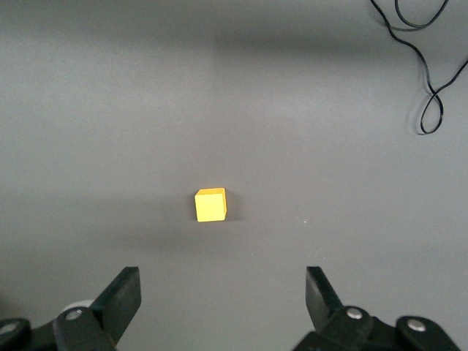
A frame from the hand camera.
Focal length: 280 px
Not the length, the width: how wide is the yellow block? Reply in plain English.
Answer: To grasp the yellow block, the gripper must open about 0.054 metres.
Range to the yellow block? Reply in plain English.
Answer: The yellow block appears at a camera distance of 0.511 metres.
